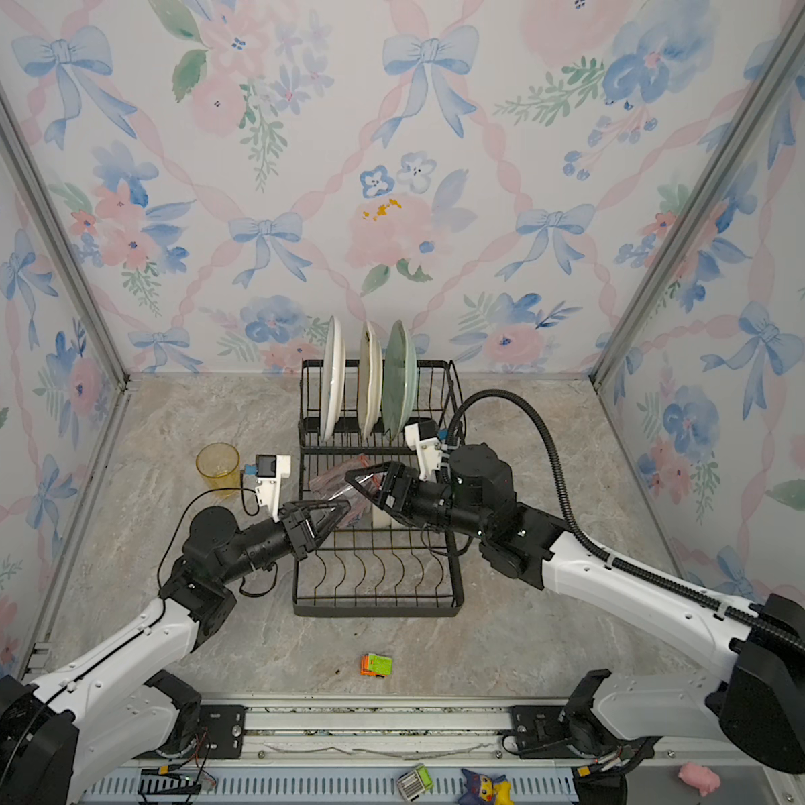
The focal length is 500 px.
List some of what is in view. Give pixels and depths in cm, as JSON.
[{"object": "pink toy pig", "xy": [706, 781], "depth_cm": 69.8}, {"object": "purple yellow toy", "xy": [500, 786], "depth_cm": 69.2}, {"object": "small colourful toy cube", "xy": [371, 664], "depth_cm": 79.3}]
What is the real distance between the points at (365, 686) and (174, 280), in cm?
86.3
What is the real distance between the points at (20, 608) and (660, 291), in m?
1.374
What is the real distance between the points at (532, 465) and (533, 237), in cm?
46.6
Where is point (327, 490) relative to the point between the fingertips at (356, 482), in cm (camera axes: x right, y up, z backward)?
-4.3, -1.1, 0.0
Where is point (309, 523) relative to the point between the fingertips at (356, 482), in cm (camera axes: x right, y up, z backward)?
-6.7, -5.0, 6.1
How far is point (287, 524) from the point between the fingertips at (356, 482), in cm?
14.4
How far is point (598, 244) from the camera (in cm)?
100.6
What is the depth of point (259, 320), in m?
1.145
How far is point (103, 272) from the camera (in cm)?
103.7
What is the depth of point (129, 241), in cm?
99.7
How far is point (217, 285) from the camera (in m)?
1.070
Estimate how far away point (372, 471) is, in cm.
69.0
